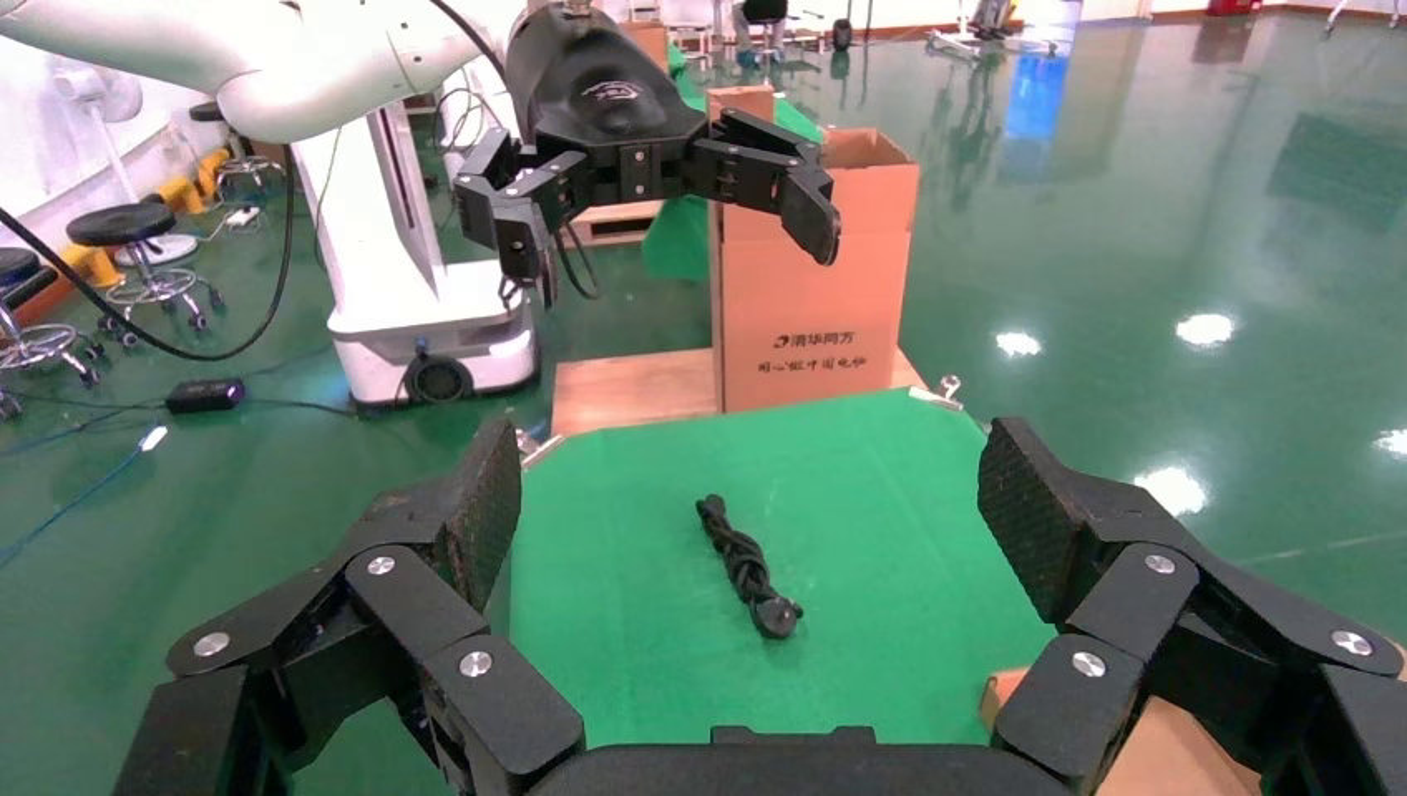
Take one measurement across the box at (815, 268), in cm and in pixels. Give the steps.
Real span ~ 41.0 cm
Edge pixels: (712, 273), (906, 265)
Apparent span = sqrt((906 - 712)**2 + (273 - 265)**2) = 194 px
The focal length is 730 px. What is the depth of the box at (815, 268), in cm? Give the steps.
Distance from the camera = focal length * real span / apparent span = 730 * 41.0 / 194 = 154.3 cm
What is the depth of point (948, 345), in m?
2.46
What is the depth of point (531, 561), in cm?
76.7
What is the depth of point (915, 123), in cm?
465.9
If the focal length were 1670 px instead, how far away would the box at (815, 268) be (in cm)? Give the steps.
Distance from the camera = focal length * real span / apparent span = 1670 * 41.0 / 194 = 352.9 cm
